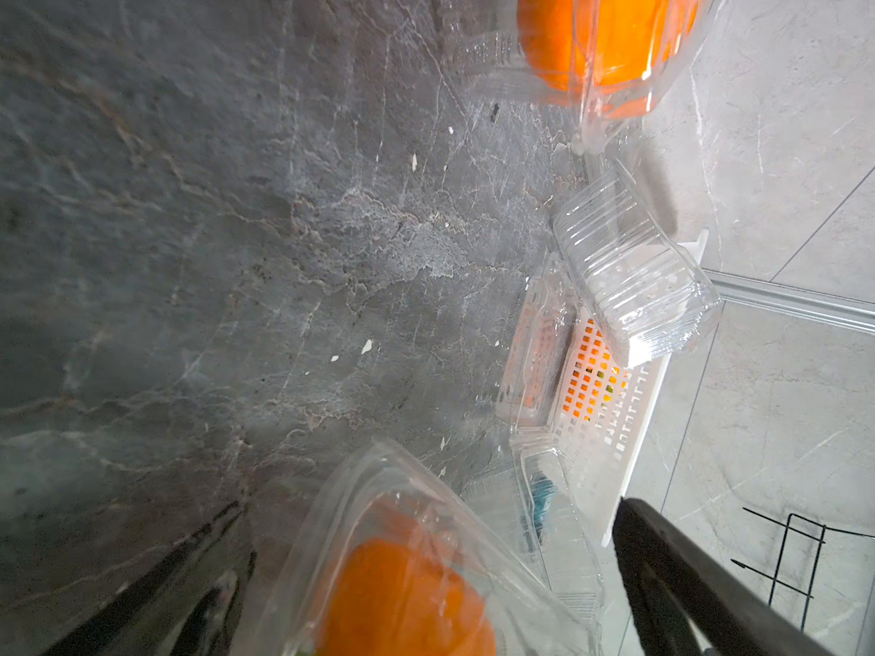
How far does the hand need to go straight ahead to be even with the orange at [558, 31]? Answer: about 3.6 in
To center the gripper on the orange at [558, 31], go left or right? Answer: right
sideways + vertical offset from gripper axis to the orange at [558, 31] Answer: right: 1.6 in, up: 4.4 in
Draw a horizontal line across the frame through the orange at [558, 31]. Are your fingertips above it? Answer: no
